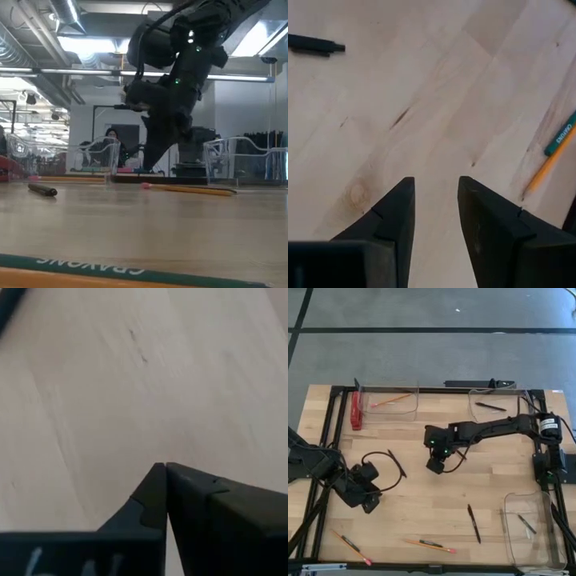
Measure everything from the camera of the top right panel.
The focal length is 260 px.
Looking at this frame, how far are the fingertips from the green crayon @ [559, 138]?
10.1 inches.
